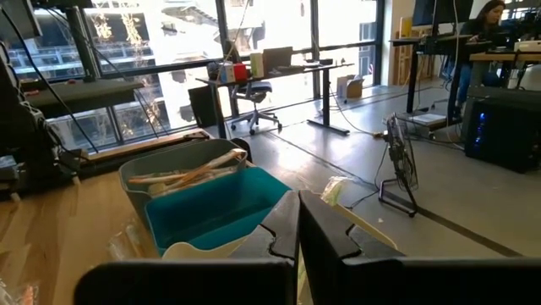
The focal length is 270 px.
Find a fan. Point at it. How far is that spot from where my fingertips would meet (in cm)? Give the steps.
Where the fingertips would meet: pixel (302, 198), depth: about 10.9 cm
Fan: pixel (397, 136), depth: about 178.4 cm
Forward = object depth - fingertip depth = 178.4 - 10.9 = 167.5 cm
Right of the fingertips: about 78.4 cm
Down from the fingertips: about -11.7 cm
Straight-line distance = sqrt(forward^2 + right^2 + down^2) = sqrt(167.5^2 + 78.4^2 + (-11.7)^2) = 185.3 cm
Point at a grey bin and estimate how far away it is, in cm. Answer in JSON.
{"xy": [187, 157], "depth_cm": 54.3}
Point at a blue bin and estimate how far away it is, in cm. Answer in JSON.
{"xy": [204, 216], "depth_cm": 43.5}
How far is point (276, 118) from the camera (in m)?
3.555
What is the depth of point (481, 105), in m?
2.244
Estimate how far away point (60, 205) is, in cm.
52.6
